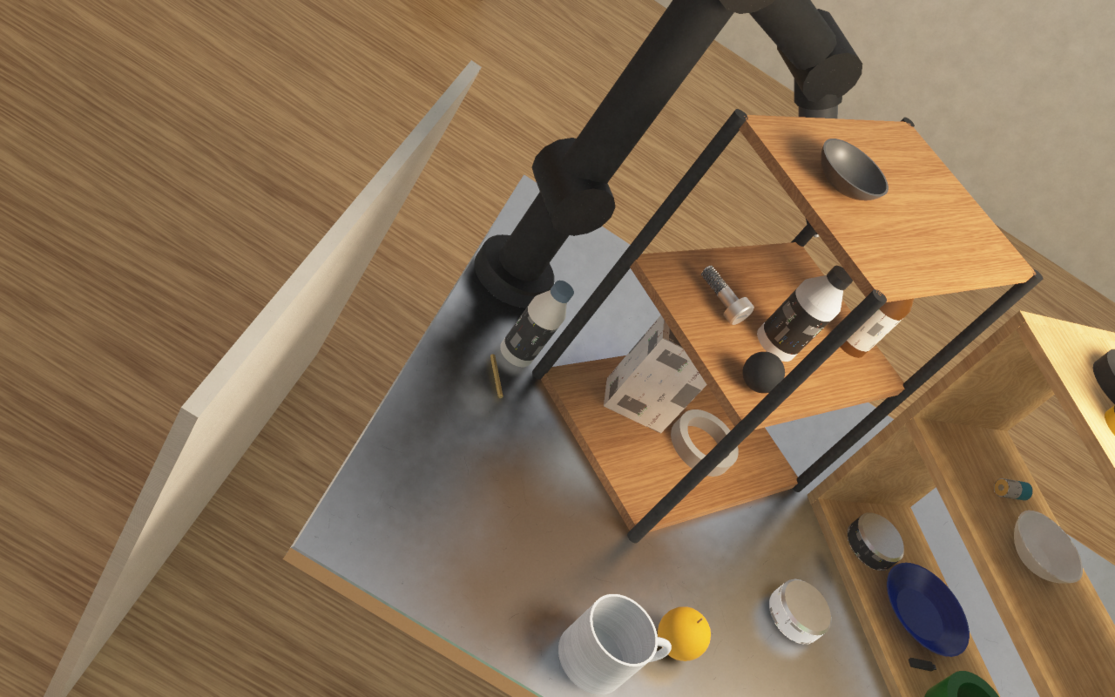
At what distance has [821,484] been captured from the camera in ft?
5.833

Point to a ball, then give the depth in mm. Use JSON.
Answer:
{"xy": [763, 371], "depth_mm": 1415}

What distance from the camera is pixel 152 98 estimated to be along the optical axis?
2606 mm

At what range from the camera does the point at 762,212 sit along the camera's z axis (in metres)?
3.660

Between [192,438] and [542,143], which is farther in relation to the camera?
[542,143]

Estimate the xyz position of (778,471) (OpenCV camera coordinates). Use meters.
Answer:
(0.338, 0.189, 1.780)

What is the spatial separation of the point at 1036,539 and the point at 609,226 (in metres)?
1.776

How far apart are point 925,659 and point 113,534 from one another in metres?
1.284

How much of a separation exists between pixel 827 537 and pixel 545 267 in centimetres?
58.9

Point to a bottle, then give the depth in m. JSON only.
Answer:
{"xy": [537, 325], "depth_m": 1.605}

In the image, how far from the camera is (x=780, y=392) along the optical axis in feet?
4.405

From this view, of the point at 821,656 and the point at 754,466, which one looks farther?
the point at 754,466

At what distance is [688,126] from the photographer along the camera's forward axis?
12.382 ft

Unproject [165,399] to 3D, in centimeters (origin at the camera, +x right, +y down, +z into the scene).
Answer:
(-71.3, 9.3, 212.0)

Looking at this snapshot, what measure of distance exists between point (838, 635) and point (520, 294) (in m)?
0.666

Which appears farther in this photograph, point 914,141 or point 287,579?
point 287,579

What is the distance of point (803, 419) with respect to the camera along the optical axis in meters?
1.924

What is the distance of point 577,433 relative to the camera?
1.621m

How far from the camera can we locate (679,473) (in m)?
1.665
